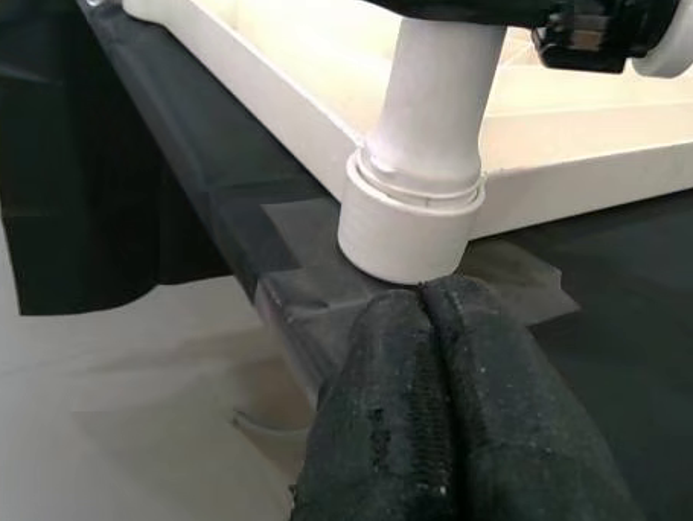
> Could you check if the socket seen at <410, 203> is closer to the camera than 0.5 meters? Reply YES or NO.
YES
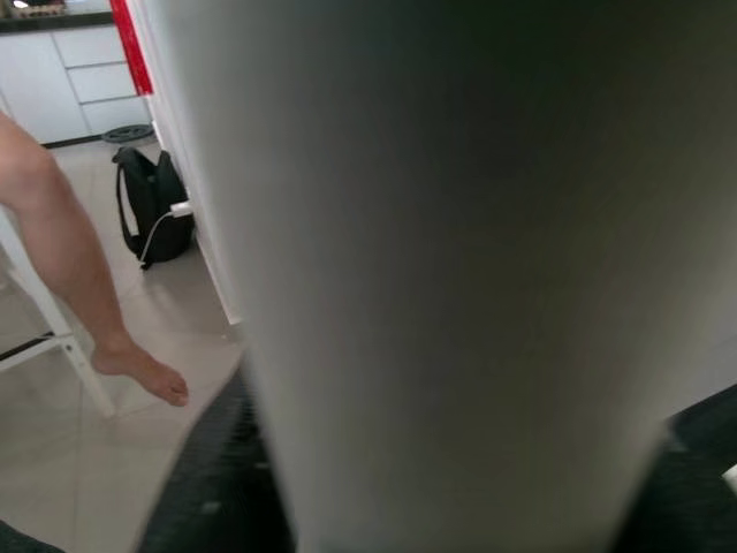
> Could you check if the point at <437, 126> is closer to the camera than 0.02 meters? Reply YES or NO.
NO
